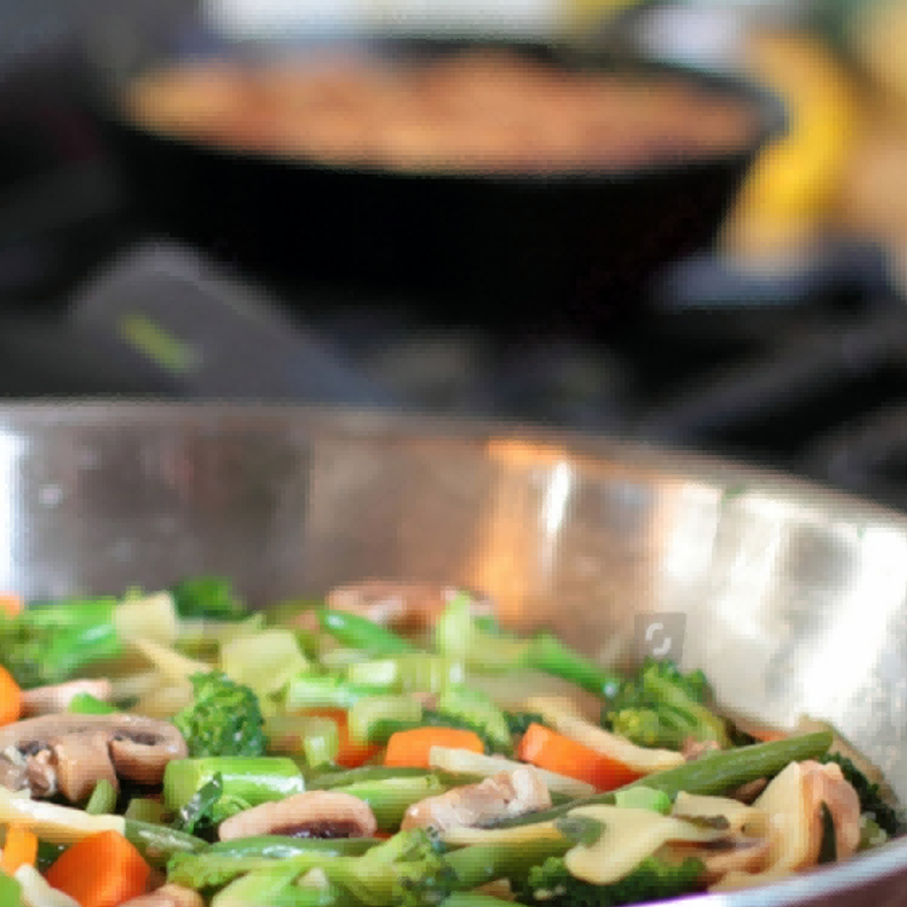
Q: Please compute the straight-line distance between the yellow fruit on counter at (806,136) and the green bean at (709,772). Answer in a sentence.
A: I'd say 65.0 cm.
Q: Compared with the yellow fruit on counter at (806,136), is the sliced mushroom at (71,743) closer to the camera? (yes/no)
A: Yes.
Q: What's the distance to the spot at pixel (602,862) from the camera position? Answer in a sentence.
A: It's about 51.2 cm away.
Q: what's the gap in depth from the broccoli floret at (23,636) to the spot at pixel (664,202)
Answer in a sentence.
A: That's about 22.1 cm.
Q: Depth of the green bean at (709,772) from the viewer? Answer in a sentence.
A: Its depth is about 56.1 cm.
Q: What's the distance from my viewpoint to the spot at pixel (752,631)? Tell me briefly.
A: Somewhere near 62.4 cm.
